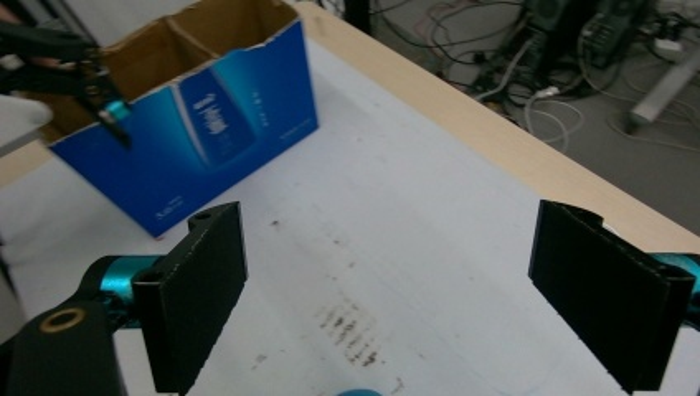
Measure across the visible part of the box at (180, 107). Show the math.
True size: about 24.4 cm
Endpoints: (82, 174), (301, 27)
Size in pixels = sqrt((301 - 82)^2 + (174 - 27)^2) = 264 px
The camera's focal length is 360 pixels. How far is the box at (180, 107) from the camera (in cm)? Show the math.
Distance from the camera = focal length * true size / size in pixels = 360 * 24.4 / 264 = 33.3 cm
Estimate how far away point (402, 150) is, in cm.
46.2
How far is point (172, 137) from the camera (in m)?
0.345
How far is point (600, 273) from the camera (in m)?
0.074
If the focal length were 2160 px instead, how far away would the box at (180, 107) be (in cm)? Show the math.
Distance from the camera = focal length * true size / size in pixels = 2160 * 24.4 / 264 = 199.6 cm
